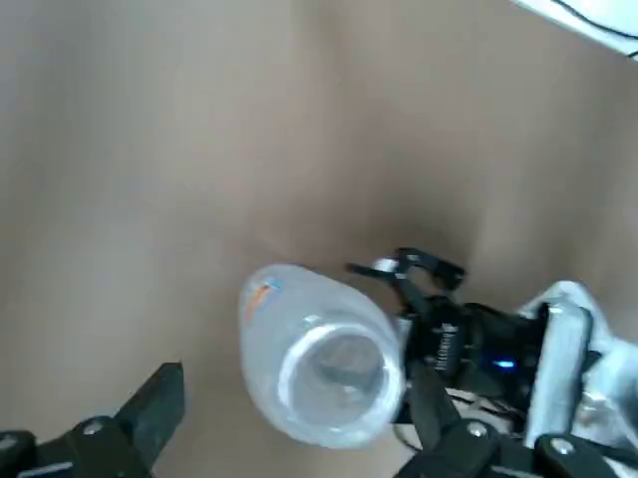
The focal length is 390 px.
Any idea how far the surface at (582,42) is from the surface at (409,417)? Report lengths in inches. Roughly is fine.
20
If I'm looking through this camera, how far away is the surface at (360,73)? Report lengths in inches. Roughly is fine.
17
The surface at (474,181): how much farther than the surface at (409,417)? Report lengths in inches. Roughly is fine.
5
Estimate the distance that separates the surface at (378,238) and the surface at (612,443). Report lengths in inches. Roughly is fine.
11
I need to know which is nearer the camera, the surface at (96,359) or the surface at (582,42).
surface at (96,359)
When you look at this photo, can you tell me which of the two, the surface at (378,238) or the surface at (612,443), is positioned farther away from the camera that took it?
surface at (378,238)
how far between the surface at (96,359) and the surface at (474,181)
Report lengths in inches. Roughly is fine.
18
